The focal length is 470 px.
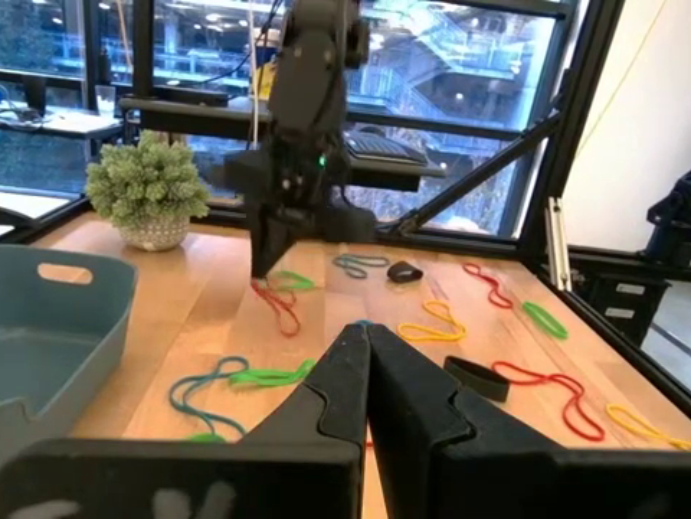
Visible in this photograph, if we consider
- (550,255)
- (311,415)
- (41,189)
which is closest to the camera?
(311,415)

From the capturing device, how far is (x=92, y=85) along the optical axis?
6.733 ft

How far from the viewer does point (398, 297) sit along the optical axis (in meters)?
0.600

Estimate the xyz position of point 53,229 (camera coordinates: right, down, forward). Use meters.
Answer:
(-0.407, -0.041, 0.617)

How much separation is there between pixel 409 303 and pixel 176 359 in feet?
0.971

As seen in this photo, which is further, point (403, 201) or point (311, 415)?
point (403, 201)

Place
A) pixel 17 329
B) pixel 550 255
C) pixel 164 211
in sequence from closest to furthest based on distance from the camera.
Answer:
pixel 17 329 < pixel 164 211 < pixel 550 255

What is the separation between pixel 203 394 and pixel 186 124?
0.689 m

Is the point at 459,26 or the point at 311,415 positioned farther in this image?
the point at 459,26

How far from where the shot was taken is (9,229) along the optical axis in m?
0.572

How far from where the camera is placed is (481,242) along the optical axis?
30.97 inches

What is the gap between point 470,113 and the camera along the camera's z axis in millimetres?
2659

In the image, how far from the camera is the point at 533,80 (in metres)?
2.663

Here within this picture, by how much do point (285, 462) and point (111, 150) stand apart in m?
0.596

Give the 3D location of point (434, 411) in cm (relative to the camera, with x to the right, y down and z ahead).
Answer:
(1.2, 2.1, 6.6)

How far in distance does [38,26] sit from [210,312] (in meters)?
2.628

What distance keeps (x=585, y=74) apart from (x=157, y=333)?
62.3cm

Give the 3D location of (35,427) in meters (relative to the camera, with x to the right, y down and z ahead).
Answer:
(-0.171, 0.092, 0.240)

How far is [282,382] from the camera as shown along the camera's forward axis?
0.393 metres

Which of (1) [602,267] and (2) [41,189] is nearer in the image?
(1) [602,267]

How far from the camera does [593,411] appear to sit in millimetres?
431

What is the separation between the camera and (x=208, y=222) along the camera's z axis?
0.746 m

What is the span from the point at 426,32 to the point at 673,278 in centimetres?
214.1
